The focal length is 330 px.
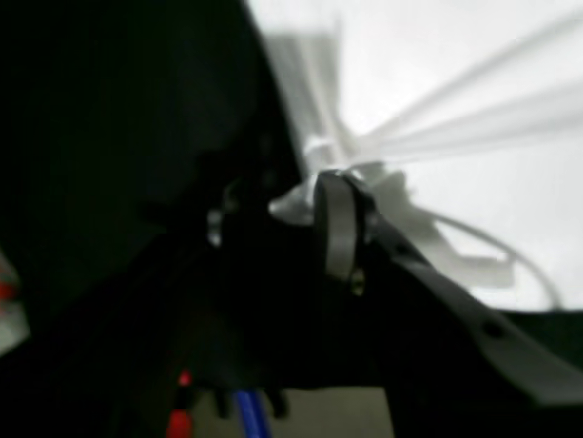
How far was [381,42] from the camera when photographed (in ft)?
0.40

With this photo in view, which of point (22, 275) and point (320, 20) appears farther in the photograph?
point (22, 275)

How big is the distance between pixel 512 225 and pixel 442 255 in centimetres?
2.8

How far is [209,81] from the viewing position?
0.500ft

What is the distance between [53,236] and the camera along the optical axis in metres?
0.23

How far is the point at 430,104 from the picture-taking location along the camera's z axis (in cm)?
12.3

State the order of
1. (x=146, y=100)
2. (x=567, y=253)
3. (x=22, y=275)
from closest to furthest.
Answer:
(x=567, y=253)
(x=146, y=100)
(x=22, y=275)

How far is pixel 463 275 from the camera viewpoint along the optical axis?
139 millimetres

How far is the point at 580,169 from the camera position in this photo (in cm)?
11.3

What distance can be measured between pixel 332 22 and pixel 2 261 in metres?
0.31

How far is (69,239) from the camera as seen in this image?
0.23 metres

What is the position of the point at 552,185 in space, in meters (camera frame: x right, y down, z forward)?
(0.093, -0.012, 0.118)

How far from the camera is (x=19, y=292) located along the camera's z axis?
0.892ft

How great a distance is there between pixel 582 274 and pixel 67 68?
261mm

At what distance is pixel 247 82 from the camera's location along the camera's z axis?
0.15m

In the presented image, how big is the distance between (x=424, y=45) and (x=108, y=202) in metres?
0.19

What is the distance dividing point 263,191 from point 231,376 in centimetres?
12.9

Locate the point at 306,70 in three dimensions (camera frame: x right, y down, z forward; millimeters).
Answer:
(6, -60, 136)

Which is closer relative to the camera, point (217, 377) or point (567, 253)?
point (567, 253)

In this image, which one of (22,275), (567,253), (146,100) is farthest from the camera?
(22,275)

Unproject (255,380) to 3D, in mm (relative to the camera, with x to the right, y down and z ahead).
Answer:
(-22, 101, 206)

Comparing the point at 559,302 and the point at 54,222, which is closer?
the point at 559,302
